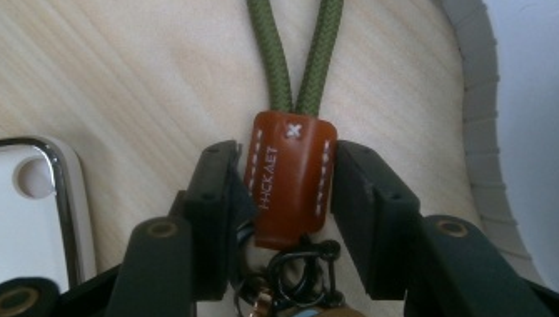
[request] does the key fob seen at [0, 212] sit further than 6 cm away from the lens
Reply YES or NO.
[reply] YES.
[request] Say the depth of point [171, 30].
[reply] Around 11.3 cm.
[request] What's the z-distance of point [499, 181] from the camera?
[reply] Around 10.6 cm.
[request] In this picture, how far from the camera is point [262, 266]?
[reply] Around 11.3 cm.
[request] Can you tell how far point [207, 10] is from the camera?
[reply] Around 11.4 cm.
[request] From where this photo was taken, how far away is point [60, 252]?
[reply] Around 10.0 cm.
